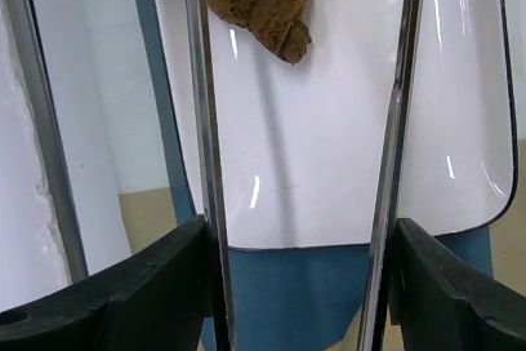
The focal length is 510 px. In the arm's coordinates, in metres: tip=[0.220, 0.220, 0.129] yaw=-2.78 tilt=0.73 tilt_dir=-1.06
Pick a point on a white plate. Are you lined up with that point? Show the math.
White plate: pixel (301, 127)
Where the gripper would land if lowered straight down: (337, 172)
Offset right in the image ≈ -0.017 m
Offset up in the image ≈ 0.022 m
Image right, in the arm's axes = (cos(yaw), sin(yaw)) = (cos(-2.78), sin(-2.78)) = (-0.935, -0.354)
Image up, in the arm's axes = (-sin(yaw), cos(yaw)) = (0.354, -0.935)
Move = offset right · image right + offset up · image up = -0.017 · (-0.935, -0.354) + 0.022 · (0.354, -0.935) = (0.024, -0.015) m
New position = tip + move = (0.220, 0.220) + (0.024, -0.015) = (0.244, 0.205) m
Length of the move = √(0.024² + (-0.015)²) = 0.028 m
Lined up (within 0.02 m)? 0.028 ≥ 0.02, so no
